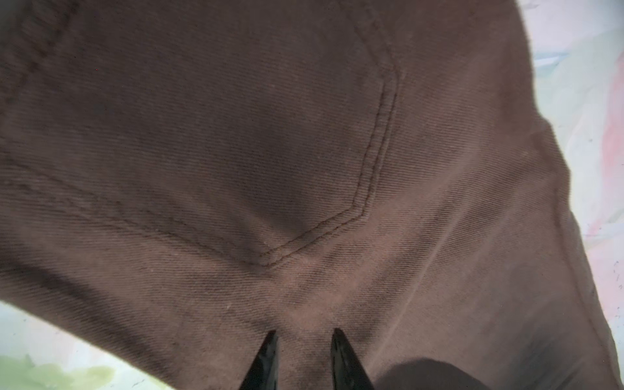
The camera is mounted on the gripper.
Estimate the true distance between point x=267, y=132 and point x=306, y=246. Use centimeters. Approximately 5.5 cm.
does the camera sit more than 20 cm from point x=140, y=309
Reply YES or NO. NO
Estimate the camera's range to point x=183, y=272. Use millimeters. Maybe 101 mm.
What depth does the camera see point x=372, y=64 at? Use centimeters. Its depth is about 9.0 cm.
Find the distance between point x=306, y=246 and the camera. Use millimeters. 112 mm, roughly.
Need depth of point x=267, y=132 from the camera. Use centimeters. Somewhere near 9.1 cm.
